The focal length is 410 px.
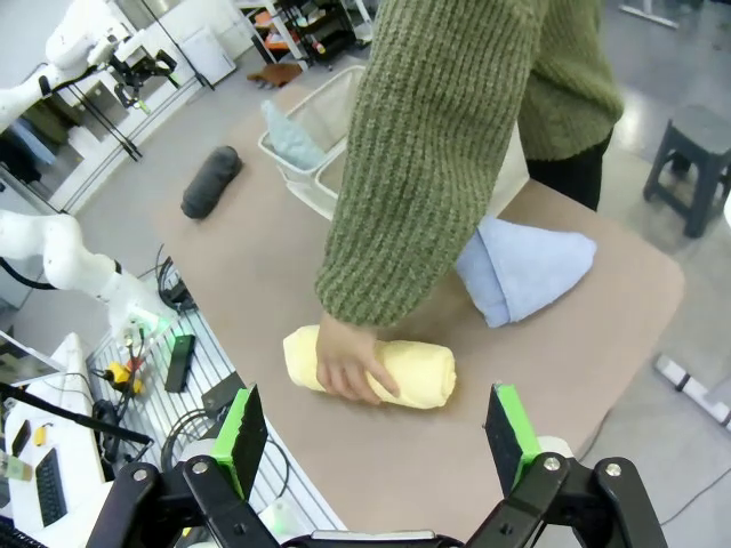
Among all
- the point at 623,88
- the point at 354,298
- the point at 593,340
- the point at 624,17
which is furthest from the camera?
the point at 624,17

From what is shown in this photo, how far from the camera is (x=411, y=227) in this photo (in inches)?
14.60

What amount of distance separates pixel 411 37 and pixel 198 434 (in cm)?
85.0

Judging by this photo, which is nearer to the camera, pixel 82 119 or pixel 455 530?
pixel 455 530

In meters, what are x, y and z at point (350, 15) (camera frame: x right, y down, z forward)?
(-0.136, -2.221, 2.935)

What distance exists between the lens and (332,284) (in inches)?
16.47

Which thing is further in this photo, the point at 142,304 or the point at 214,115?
the point at 214,115

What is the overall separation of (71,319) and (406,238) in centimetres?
342.7

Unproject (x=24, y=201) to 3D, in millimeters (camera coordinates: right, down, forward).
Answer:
(-3469, -827, 3103)

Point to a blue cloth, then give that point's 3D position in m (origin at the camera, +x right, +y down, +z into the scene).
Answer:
(525, 268), at (0.198, -0.017, 0.488)

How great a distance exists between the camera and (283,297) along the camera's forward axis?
29.08 inches

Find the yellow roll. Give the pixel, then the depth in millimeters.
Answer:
(417,372), 494 millimeters

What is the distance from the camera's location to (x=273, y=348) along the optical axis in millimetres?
691

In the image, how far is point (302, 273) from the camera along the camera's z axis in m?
0.751

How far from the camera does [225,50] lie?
3.745 meters

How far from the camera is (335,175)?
67.7 cm

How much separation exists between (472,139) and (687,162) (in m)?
1.756

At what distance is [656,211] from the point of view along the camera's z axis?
4.759ft

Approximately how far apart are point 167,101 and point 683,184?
451.0cm
